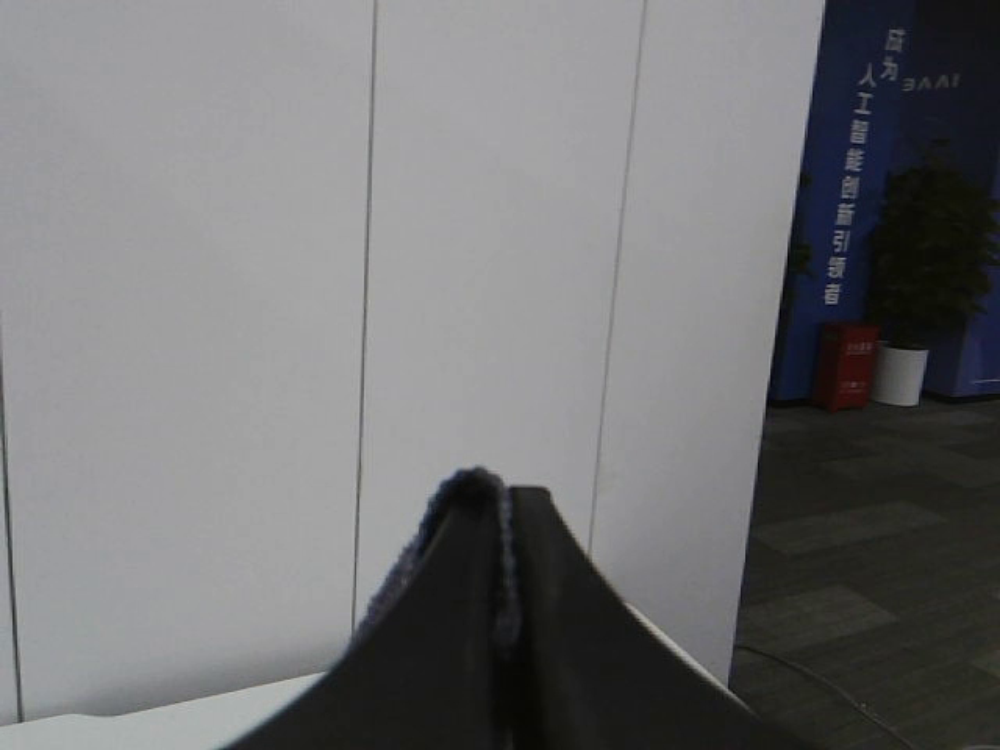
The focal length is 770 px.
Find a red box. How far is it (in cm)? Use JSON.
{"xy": [847, 367], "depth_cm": 483.2}
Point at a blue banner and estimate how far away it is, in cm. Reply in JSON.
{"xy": [875, 174], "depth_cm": 490.2}
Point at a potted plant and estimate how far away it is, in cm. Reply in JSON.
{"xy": [930, 252], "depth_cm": 492.9}
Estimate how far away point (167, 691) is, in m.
1.013
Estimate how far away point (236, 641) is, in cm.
103.8
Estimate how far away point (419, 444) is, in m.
1.095
